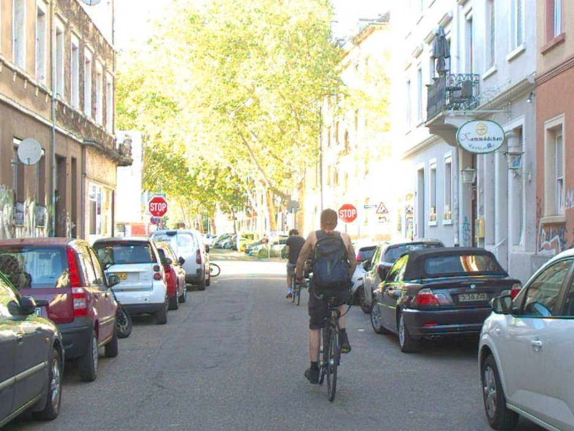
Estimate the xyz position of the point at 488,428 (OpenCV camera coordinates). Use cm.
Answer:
(167, 168, 821)

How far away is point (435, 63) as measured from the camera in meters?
33.9

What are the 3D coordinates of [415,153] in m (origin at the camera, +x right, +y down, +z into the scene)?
(4.83, -2.23, 37.43)

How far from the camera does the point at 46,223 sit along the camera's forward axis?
28.1m

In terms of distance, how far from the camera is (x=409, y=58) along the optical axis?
127ft

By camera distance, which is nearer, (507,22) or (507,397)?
(507,397)

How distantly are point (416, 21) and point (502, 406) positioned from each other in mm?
30679

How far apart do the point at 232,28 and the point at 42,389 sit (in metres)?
59.6

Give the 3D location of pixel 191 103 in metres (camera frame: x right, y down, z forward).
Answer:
(-6.47, -7.23, 67.53)

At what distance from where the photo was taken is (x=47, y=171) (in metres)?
28.2

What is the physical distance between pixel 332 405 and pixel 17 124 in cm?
1766

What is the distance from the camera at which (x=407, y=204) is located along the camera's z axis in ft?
138

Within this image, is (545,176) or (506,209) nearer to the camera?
(545,176)

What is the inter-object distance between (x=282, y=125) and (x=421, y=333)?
57.5 m

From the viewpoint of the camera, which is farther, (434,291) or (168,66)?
(168,66)

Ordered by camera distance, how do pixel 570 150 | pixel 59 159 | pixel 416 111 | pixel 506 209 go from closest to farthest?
pixel 570 150 < pixel 506 209 < pixel 59 159 < pixel 416 111

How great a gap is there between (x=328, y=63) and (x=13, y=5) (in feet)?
137

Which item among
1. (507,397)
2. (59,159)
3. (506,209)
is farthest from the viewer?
(59,159)

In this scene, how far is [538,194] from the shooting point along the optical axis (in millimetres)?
20941

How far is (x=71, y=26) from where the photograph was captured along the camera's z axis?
31959mm

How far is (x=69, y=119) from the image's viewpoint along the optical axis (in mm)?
31375

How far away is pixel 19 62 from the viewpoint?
25.6m

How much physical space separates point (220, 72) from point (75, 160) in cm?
3508
